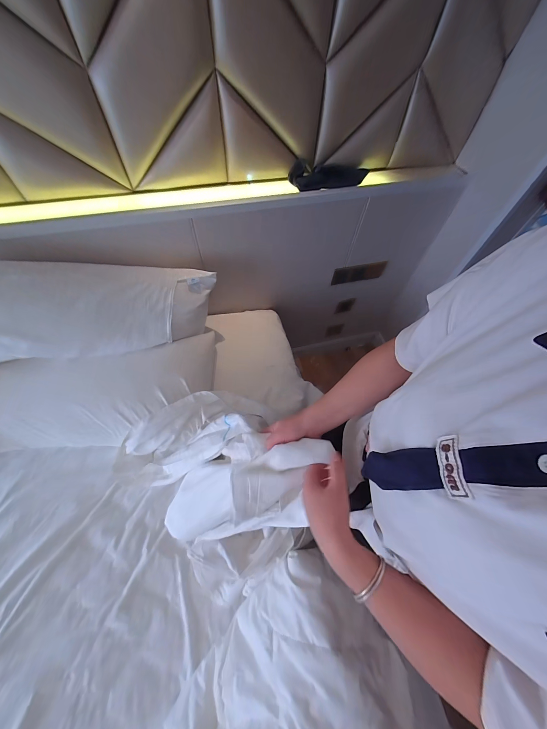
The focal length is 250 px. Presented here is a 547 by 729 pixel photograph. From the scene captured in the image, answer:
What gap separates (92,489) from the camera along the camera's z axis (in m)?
0.782

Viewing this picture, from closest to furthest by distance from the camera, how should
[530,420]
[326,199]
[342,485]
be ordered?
[530,420], [342,485], [326,199]

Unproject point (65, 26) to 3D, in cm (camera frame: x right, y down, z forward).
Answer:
(-42.0, -68.4, 51.1)

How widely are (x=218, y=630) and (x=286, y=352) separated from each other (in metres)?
0.855

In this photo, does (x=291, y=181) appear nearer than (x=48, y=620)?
No

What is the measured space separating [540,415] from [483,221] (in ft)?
4.024

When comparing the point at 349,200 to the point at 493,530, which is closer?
the point at 493,530

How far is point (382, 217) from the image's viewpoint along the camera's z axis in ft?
3.144

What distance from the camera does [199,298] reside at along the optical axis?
841 mm

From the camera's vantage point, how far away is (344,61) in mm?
668

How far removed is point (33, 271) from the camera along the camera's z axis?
662mm

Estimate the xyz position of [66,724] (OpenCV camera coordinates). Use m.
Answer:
(-0.444, 0.772, 0.543)

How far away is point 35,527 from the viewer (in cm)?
73.0

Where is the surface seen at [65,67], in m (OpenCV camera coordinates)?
(-0.448, -0.641, 0.546)

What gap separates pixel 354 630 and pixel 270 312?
1.027 metres

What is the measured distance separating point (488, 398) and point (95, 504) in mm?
982

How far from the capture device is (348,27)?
0.692 meters

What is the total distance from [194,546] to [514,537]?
637mm

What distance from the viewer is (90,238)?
0.744 meters

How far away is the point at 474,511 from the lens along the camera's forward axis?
0.200 meters

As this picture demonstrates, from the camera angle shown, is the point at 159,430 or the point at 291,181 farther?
the point at 291,181

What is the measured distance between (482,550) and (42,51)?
3.477 feet

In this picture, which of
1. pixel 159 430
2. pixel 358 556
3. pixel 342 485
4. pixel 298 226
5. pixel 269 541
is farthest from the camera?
pixel 298 226
